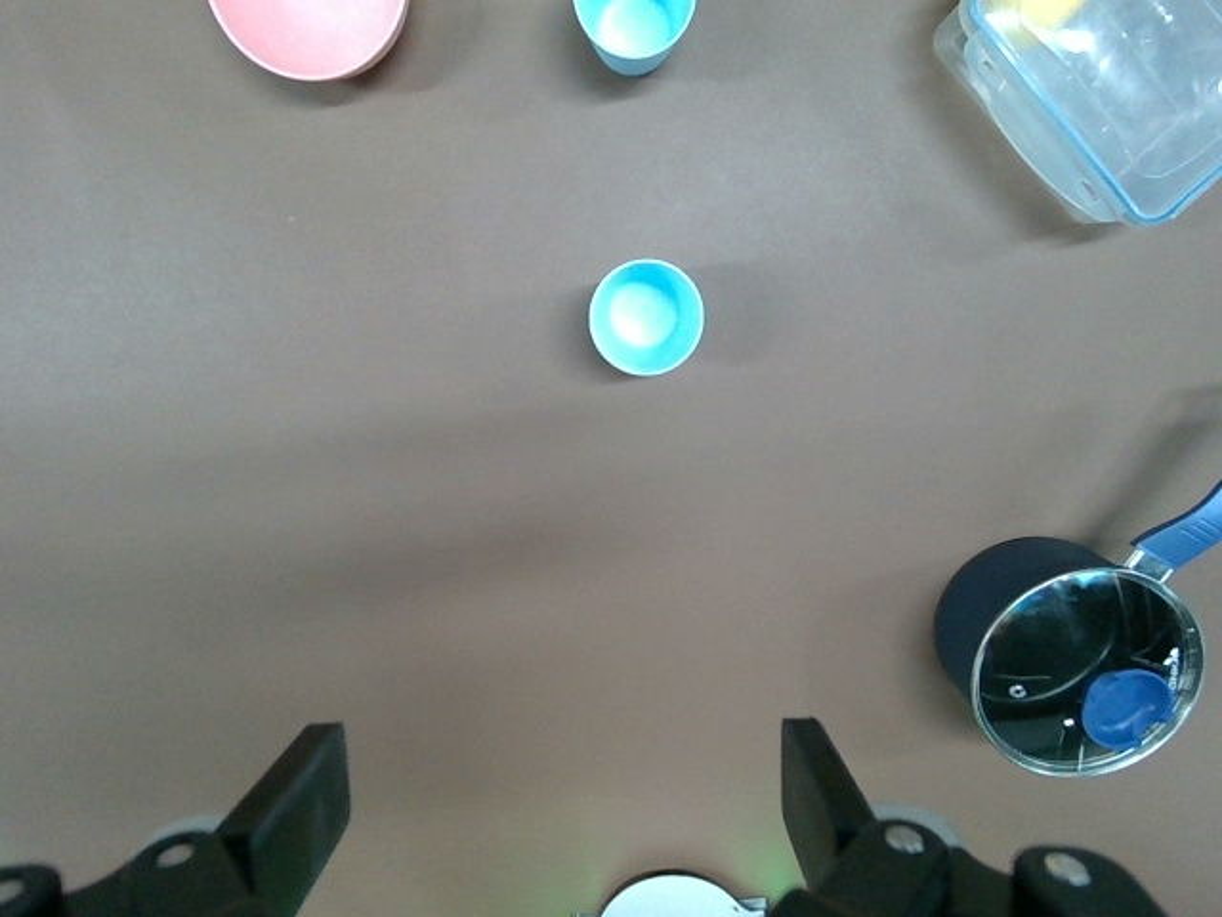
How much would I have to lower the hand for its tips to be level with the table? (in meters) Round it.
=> 0.44 metres
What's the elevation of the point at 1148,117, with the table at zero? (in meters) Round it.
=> 0.05 metres
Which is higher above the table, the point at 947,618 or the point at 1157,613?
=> the point at 1157,613
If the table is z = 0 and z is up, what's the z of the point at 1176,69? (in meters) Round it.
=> 0.04 metres
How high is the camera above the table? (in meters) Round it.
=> 0.58 metres
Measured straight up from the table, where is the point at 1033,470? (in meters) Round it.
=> 0.00 metres
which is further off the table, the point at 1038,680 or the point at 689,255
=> the point at 1038,680
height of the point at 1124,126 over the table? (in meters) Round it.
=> 0.05 metres
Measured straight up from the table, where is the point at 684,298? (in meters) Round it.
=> 0.05 metres
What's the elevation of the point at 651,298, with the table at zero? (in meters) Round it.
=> 0.04 metres
